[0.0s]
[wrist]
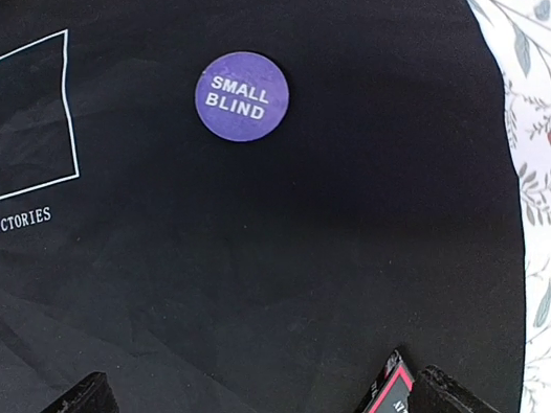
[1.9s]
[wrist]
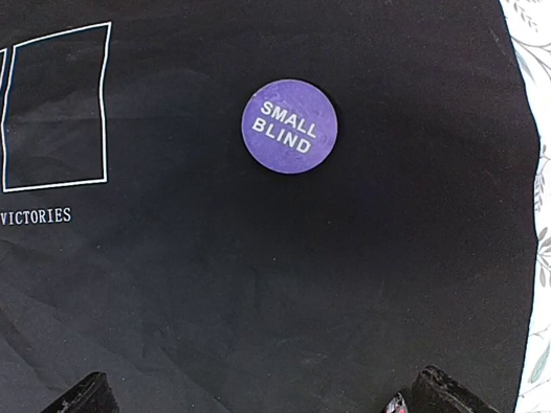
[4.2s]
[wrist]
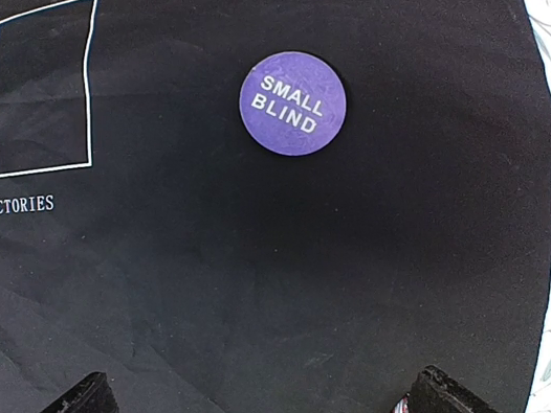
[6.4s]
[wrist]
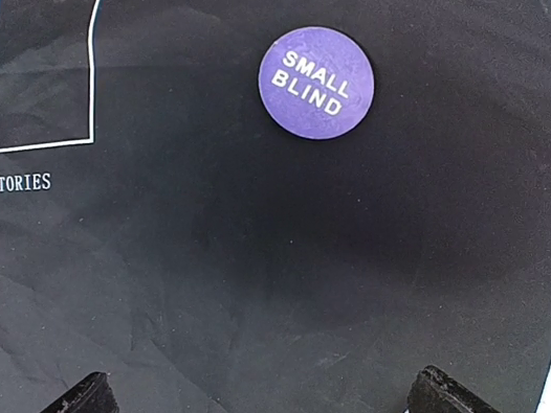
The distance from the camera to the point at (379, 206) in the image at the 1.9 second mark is 17.7 centimeters.
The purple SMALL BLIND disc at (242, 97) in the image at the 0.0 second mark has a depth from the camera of 17.3 centimeters.
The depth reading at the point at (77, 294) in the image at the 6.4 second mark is 14.2 centimeters.
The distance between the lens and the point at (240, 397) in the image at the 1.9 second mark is 17.2 centimeters.
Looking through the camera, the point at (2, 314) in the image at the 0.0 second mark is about 16.9 centimeters away.
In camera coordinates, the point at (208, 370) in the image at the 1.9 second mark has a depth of 17.2 centimeters.
